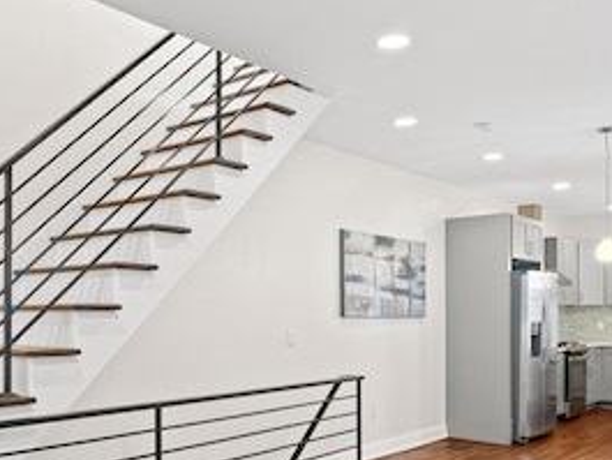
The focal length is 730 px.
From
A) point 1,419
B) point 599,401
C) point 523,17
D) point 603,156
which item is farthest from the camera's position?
point 599,401

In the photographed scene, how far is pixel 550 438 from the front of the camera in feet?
24.3

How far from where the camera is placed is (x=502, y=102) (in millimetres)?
5046

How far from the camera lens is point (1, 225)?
404 centimetres

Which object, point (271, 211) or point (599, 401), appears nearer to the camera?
point (271, 211)

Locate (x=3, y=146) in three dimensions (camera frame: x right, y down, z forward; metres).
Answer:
(-1.64, -0.43, 4.08)

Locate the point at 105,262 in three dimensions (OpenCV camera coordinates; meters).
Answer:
(-1.01, 0.18, 3.70)

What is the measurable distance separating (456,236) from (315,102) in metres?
3.22

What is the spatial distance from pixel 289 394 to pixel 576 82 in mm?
3006

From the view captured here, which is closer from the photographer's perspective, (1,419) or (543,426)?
(1,419)

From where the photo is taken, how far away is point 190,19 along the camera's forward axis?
376 cm

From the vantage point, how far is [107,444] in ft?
14.5

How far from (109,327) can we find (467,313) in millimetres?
4697

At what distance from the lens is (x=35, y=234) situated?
422 centimetres

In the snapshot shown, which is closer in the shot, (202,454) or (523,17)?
(523,17)

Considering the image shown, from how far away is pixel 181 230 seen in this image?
149 inches

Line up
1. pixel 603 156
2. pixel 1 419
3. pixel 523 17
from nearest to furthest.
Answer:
pixel 1 419 < pixel 523 17 < pixel 603 156

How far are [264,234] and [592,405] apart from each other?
6444mm

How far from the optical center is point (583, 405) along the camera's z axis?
9.07 metres

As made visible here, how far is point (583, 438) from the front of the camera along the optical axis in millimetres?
7373

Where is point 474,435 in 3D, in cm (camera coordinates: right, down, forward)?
(173, 212, 718)

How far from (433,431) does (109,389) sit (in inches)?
154

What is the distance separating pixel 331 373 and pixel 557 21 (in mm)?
3406
